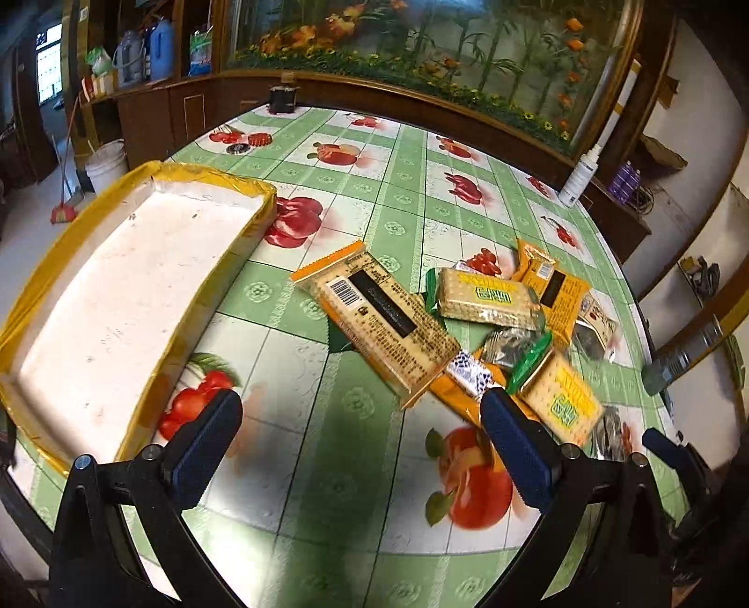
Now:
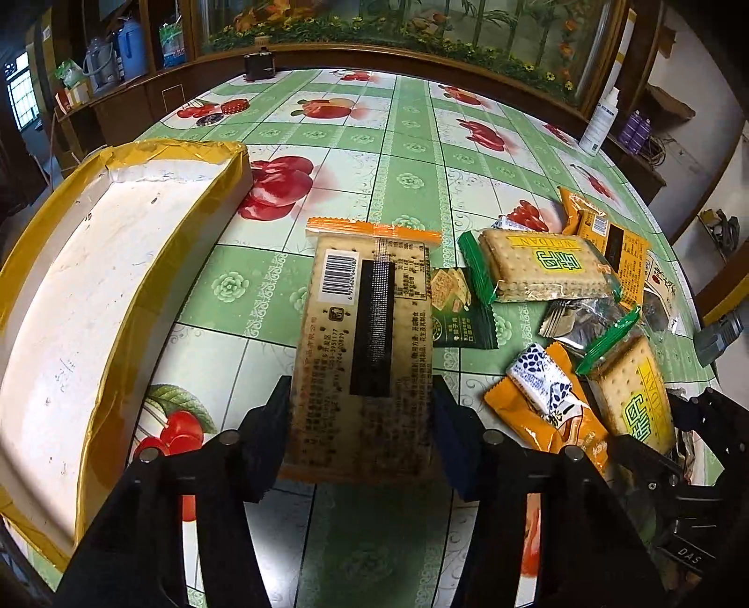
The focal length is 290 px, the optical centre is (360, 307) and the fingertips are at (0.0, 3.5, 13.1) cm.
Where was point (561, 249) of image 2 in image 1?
[499, 288]
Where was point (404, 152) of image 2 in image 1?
[393, 202]
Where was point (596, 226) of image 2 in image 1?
[541, 272]
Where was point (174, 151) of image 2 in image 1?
[215, 179]
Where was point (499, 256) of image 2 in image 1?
[445, 285]
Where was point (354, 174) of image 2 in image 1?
[353, 219]
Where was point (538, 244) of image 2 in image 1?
[480, 282]
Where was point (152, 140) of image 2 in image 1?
[195, 164]
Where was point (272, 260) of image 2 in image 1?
[289, 277]
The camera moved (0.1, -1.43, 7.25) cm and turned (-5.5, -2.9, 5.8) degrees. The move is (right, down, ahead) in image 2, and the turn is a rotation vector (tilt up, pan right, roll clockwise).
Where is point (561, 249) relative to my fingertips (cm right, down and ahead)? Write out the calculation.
Match in image 1: (499, 288)
Lens distortion: too large to triangulate
Depth by eye ≈ 14.9 cm
Right of the camera ≈ 12.8 cm
Down from the camera ≈ -3.7 cm
From the fingertips = (right, down, depth) - fingertips = (12.8, -3.7, 14.9) - (0.0, 3.5, 13.1) = (12.8, -7.2, 1.8) cm
Is that point where the fingertips would close? no
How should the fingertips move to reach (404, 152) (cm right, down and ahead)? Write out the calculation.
Match in image 1: (393, 202)
Lens distortion: too large to triangulate
Depth by eye ≈ 24.5 cm
Right of the camera ≈ 4.2 cm
Down from the camera ≈ -14.8 cm
From the fingertips = (right, down, depth) - fingertips = (4.2, -14.8, 24.5) - (0.0, 3.5, 13.1) = (4.2, -18.3, 11.4) cm
Is that point where the fingertips would close? no
